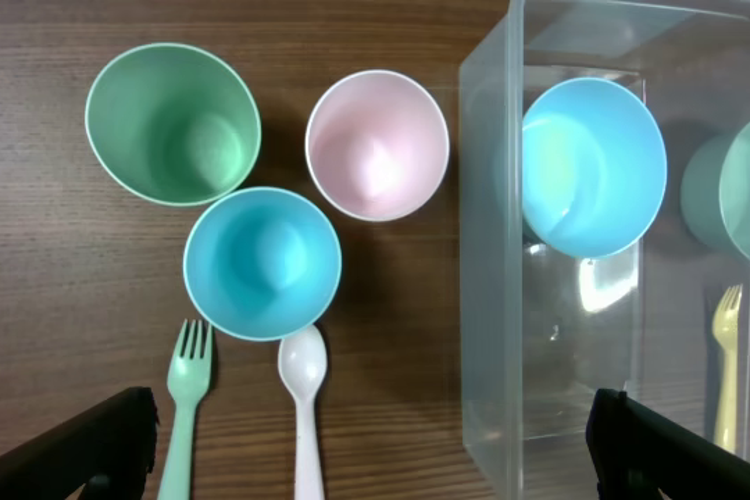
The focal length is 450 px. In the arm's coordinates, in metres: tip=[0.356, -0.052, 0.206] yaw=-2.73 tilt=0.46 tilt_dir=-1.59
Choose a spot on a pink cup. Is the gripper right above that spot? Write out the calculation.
Pink cup: at (378, 143)
Going straight down, the gripper lands at: (317, 306)
Offset right in the picture ≈ 0.047 m
Offset up in the picture ≈ 0.100 m
Picture right, in the arm's axes = (cos(yaw), sin(yaw)) = (cos(-2.73), sin(-2.73)) = (-0.916, -0.400)
Picture up, in the arm's axes = (-sin(yaw), cos(yaw)) = (0.400, -0.916)
Move = offset right · picture right + offset up · picture up = 0.047 · (-0.916, -0.400) + 0.100 · (0.400, -0.916) = (-0.003, -0.110) m
New position = tip + move = (0.356, -0.052) + (-0.003, -0.110) = (0.353, -0.162) m
Distance to move = √((-0.003)² + (-0.110)²) = 0.110 m
Lined up (within 0.02 m)? 0.110 ≥ 0.02, so no
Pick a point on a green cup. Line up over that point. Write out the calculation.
Green cup: at (174, 129)
Going straight down, the gripper lands at: (317, 306)
Offset right in the picture ≈ -0.085 m
Offset up in the picture ≈ 0.100 m
Picture right, in the arm's axes = (cos(yaw), sin(yaw)) = (cos(-2.73), sin(-2.73)) = (-0.916, -0.400)
Picture up, in the arm's axes = (-sin(yaw), cos(yaw)) = (0.400, -0.916)
Move = offset right · picture right + offset up · picture up = -0.085 · (-0.916, -0.400) + 0.100 · (0.400, -0.916) = (0.118, -0.058) m
New position = tip + move = (0.356, -0.052) + (0.118, -0.058) = (0.474, -0.110) m
Distance to move = √(0.118² + (-0.058)²) = 0.131 m
Lined up already (within 0.02 m)? 0.131 ≥ 0.02, so no
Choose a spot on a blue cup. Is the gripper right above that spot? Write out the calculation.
Blue cup: at (264, 257)
Going straight down, the gripper lands at: (317, 306)
Offset right in the picture ≈ -0.029 m
Offset up in the picture ≈ 0.020 m
Picture right, in the arm's axes = (cos(yaw), sin(yaw)) = (cos(-2.73), sin(-2.73)) = (-0.916, -0.400)
Picture up, in the arm's axes = (-sin(yaw), cos(yaw)) = (0.400, -0.916)
Move = offset right · picture right + offset up · picture up = -0.029 · (-0.916, -0.400) + 0.020 · (0.400, -0.916) = (0.035, -0.007) m
New position = tip + move = (0.356, -0.052) + (0.035, -0.007) = (0.391, -0.059) m
Distance to move = √(0.035² + (-0.007)²) = 0.036 m
Lined up (within 0.02 m)? 0.036 ≥ 0.02, so no
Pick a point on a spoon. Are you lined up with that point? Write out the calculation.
Spoon: at (300, 352)
Going straight down, the gripper lands at: (317, 306)
Offset right in the picture ≈ -0.005 m
Offset up in the picture ≈ -0.044 m
Picture right, in the arm's axes = (cos(yaw), sin(yaw)) = (cos(-2.73), sin(-2.73)) = (-0.916, -0.400)
Picture up, in the arm's axes = (-sin(yaw), cos(yaw)) = (0.400, -0.916)
Move = offset right · picture right + offset up · picture up = -0.005 · (-0.916, -0.400) + (-0.044) · (0.400, -0.916) = (-0.013, 0.042) m
New position = tip + move = (0.356, -0.052) + (-0.013, 0.042) = (0.343, -0.010) m
Distance to move = √((-0.013)² + 0.042²) = 0.044 m
Lined up (within 0.02 m)? 0.044 ≥ 0.02, so no
